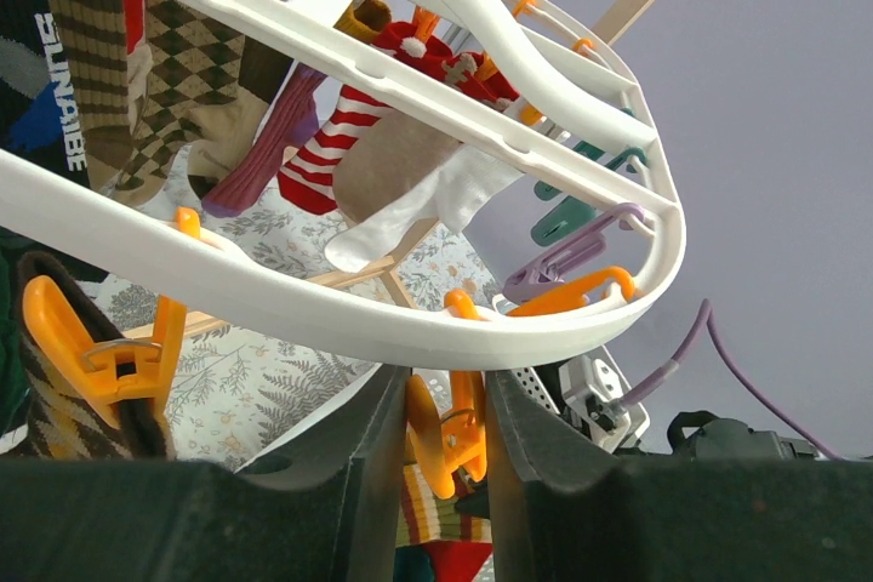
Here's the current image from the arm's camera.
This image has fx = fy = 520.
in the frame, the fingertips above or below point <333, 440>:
Above.
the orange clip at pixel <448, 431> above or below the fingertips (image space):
Below.
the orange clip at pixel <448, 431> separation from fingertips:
0.023 metres.
